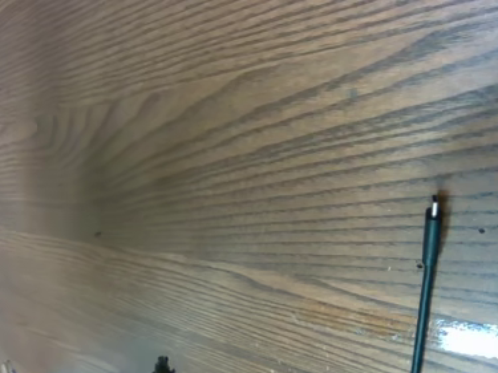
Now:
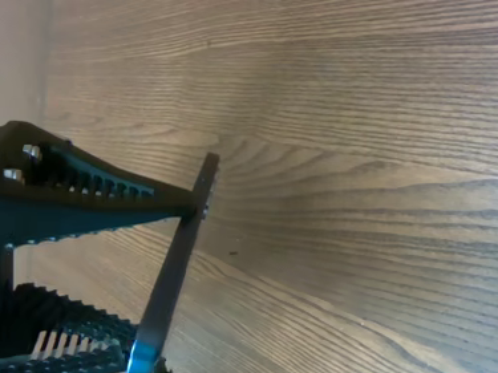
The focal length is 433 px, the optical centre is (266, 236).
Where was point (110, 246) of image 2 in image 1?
[20, 261]
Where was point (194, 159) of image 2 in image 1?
[31, 152]
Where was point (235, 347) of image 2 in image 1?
[141, 321]
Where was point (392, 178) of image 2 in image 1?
[170, 108]
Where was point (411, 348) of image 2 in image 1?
[256, 276]
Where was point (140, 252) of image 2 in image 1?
[41, 259]
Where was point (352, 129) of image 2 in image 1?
[120, 67]
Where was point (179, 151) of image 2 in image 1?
[18, 149]
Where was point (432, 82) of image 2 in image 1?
out of view
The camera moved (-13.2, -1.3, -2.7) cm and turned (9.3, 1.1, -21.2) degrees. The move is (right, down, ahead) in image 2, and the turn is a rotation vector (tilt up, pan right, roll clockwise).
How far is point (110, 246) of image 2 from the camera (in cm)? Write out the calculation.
Same point in image 1: (20, 261)
Lens distortion: small
Corrected for the turn = (20, 261) rotated by (-9.3, -1.1, 21.2) degrees = (2, 237)
Disparity in x = 2 - 110 = -108 px
Pixels from centre = 2 - 266 = -264 px
Depth = (focal length * move right - pixels from centre * move ahead) / disparity = (433 * (-13.2) - (-264) * (-2.7)) / (-108) = (-5715.6 - 712.8) / (-108) = -6428.4 / (-108) = 59.5 cm
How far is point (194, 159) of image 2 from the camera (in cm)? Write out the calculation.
Same point in image 1: (31, 152)
Lens distortion: small
Corrected for the turn = (31, 152) rotated by (-9.3, -1.1, 21.2) degrees = (61, 143)
Disparity in x = 61 - 194 = -133 px
Pixels from centre = 61 - 266 = -205 px
Depth = (focal length * move right - pixels from centre * move ahead) / disparity = (433 * (-13.2) - (-205) * (-2.7)) / (-133) = (-5715.6 - 553.5) / (-133) = -6269.1 / (-133) = 47.1 cm
